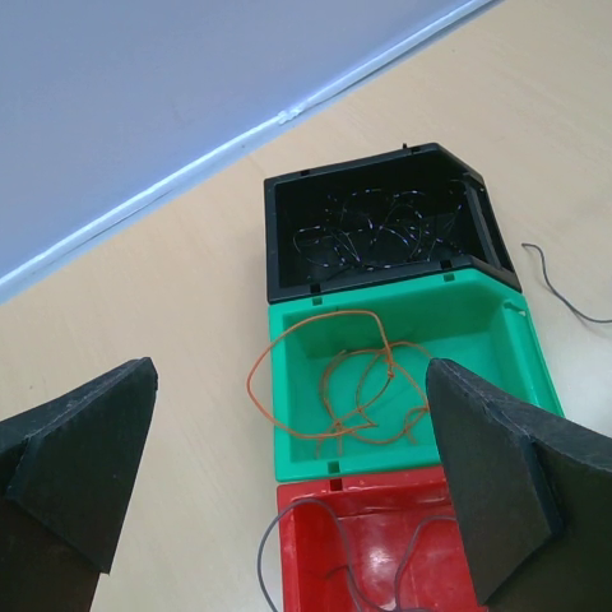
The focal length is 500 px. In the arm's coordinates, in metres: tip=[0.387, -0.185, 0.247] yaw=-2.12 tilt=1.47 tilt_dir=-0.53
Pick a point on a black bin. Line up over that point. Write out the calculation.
Black bin: pixel (403, 213)
Where the gripper would land: (359, 489)
Offset right in the picture ≈ 0.045 m
Offset up in the picture ≈ 0.234 m
Picture right, in the arm's axes = (cos(yaw), sin(yaw)) = (cos(-2.12), sin(-2.12)) = (-0.522, -0.853)
Picture up, in the arm's axes = (-sin(yaw), cos(yaw)) = (0.853, -0.522)
Move = offset right × picture right + offset up × picture up = 0.045 × (-0.522, -0.853) + 0.234 × (0.853, -0.522) = (0.176, -0.161) m
Target = tip + move = (0.387, -0.185) + (0.176, -0.161) = (0.563, -0.346) m
Length of the move = √(0.176² + (-0.161)²) = 0.239 m
Lined up to begin with (within 0.02 m)? 0.239 ≥ 0.02, so no
